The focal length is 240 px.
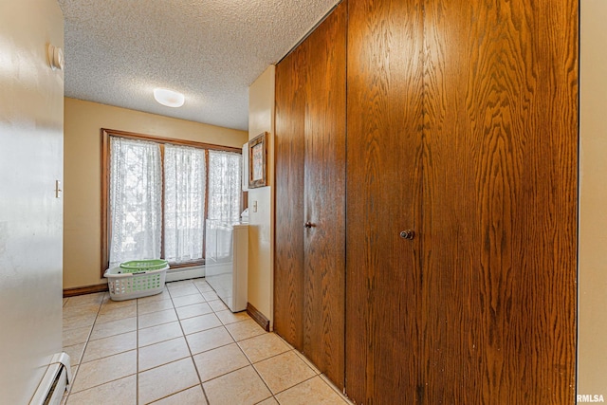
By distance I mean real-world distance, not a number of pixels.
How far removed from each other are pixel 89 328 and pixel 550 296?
3.03m

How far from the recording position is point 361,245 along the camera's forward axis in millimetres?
1258

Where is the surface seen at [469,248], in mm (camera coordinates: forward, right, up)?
(845, 588, -164)

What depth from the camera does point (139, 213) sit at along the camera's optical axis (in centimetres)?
314

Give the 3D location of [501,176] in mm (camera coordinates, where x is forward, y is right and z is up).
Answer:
(768, 635, 82)

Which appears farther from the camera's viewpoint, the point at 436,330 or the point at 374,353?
the point at 374,353

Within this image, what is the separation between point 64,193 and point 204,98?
1.96m

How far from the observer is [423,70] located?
982 millimetres

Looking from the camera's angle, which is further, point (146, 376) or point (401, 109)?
point (146, 376)

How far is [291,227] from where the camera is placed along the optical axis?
1844 mm

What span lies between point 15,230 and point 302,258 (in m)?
1.40

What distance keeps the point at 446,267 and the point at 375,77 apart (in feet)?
3.08

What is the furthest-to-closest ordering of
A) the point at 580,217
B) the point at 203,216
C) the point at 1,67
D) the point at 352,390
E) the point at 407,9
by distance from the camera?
the point at 203,216 > the point at 352,390 > the point at 407,9 > the point at 1,67 > the point at 580,217

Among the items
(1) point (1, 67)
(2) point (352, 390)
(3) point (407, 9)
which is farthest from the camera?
(2) point (352, 390)

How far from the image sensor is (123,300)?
270 centimetres

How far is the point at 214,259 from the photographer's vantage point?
293 cm

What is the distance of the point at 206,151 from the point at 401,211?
3.31 m

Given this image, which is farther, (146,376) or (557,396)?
(146,376)

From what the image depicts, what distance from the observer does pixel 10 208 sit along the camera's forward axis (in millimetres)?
881

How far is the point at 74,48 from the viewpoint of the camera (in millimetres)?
1876

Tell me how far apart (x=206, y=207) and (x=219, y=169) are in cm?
63

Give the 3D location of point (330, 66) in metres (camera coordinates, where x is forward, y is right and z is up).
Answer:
(1.49, 0.17, 0.85)

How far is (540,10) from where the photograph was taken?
0.69m
